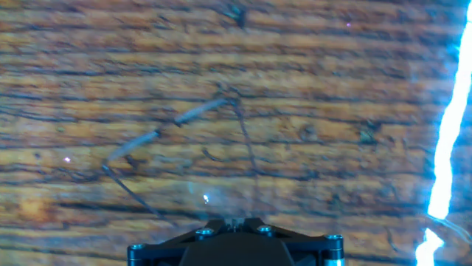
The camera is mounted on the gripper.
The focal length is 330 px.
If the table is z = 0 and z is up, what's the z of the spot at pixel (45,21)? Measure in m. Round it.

0.00

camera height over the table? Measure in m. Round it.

0.32

